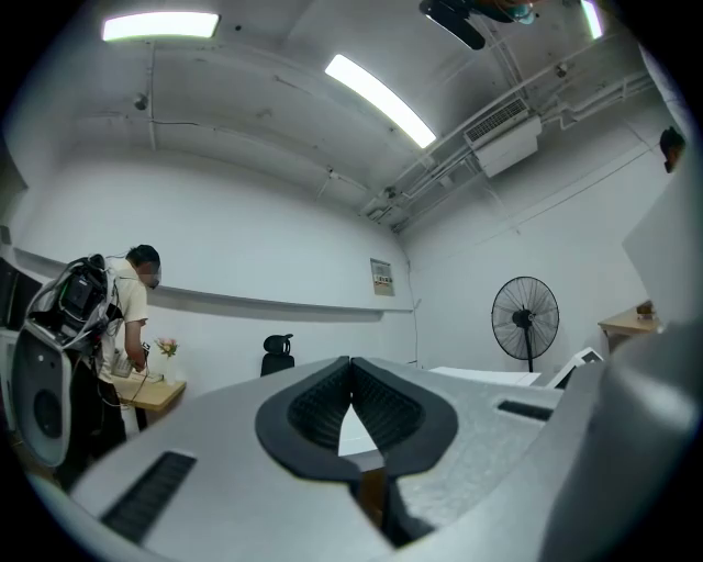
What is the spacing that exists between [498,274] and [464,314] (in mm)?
707

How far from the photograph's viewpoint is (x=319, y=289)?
1.754 m

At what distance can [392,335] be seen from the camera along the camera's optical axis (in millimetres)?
2291

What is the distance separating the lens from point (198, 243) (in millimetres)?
1145

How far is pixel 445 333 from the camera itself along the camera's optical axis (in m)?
2.164

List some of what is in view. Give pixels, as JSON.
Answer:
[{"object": "standing fan", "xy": [525, 318]}, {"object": "person", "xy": [127, 307]}]

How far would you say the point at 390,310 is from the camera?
7.621ft

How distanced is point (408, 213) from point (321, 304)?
2234 mm

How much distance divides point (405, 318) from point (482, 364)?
1.310 meters

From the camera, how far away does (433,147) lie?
4.940 feet

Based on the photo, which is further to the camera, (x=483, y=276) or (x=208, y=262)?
(x=483, y=276)

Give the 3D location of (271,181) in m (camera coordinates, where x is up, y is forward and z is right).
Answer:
(1.223, 1.818, -0.988)

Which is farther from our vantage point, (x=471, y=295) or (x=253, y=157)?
(x=471, y=295)

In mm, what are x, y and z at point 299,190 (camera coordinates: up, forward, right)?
(1182, 2037, -680)

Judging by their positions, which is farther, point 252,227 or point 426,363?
point 426,363

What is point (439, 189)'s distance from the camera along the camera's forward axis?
2.436 m

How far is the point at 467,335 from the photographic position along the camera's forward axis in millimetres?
1918

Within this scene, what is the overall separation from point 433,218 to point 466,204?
0.600 meters
